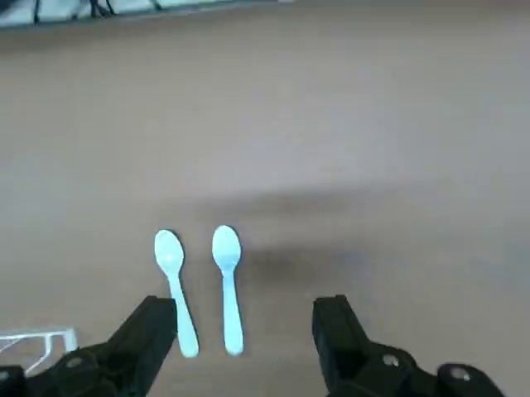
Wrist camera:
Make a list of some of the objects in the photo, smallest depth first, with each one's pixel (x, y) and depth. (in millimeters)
- light blue plastic spoon: [226, 246], 379 mm
- light blue plastic spoon: [169, 252], 379 mm
- white plastic basket: [44, 337], 401 mm

